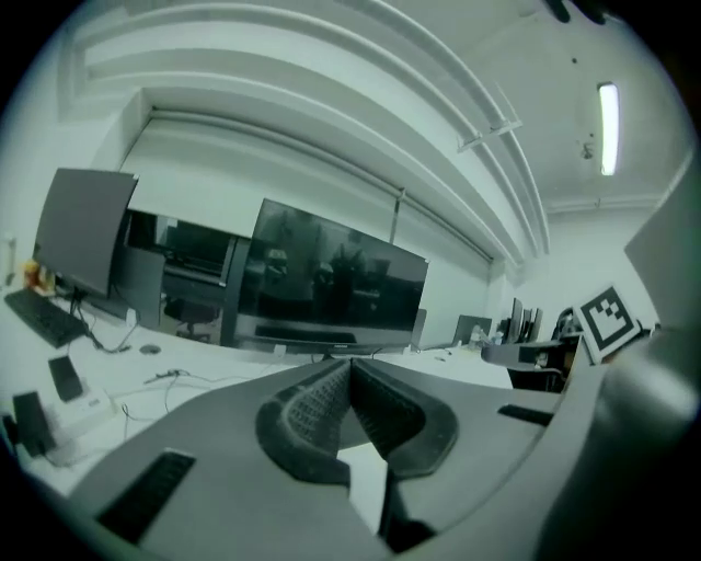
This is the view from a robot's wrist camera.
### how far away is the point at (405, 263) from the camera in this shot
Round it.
about 0.60 m

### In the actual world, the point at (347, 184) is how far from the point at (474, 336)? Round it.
about 1.44 m

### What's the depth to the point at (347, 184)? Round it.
about 0.97 m

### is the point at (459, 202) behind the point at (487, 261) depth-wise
no

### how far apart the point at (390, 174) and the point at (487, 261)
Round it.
about 1.92 m

